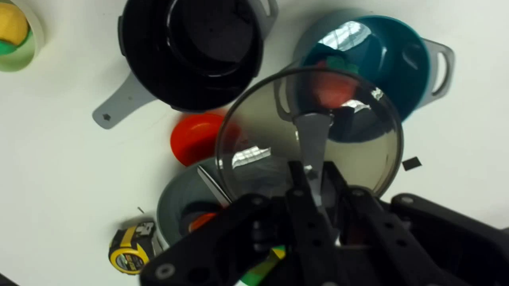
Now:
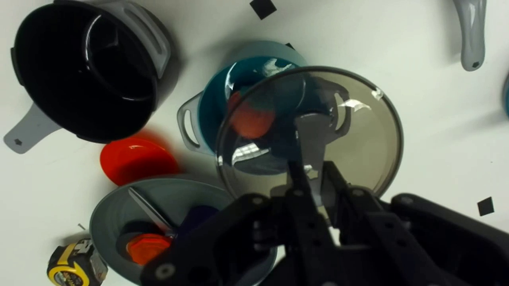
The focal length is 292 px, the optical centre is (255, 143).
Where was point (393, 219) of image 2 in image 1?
on the gripper
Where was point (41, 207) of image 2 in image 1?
[102, 191]
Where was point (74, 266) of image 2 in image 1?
[136, 248]
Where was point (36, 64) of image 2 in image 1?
[134, 33]
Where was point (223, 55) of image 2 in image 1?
[302, 26]
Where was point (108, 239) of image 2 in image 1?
[171, 221]
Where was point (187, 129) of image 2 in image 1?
[278, 98]
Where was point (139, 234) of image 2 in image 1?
[205, 214]
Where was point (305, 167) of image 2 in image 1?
moved
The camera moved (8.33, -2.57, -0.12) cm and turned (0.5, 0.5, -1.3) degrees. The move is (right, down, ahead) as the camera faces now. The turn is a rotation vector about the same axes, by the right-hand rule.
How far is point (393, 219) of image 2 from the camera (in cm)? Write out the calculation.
Same point in image 1: it moves with the camera, so can't triangulate
Depth ≈ 10.0 cm
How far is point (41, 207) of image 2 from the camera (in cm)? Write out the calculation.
Same point in image 1: (102, 191)
Lens distortion: small
With the camera's turn undone = (102, 191) rotated by (-0.5, -0.5, 1.3) degrees = (97, 190)
Shift in x = 97 − 41 = 56 px
Pixels from centre = 97 − 255 = -158 px
Depth = (focal length × move right − pixels from centre × move ahead) ÷ shift = (292 × 8.33 − (-158) × (-0.12)) ÷ 56 = (2432.36 − 18.96) ÷ 56 = 2413.4 ÷ 56 = 43.1 cm
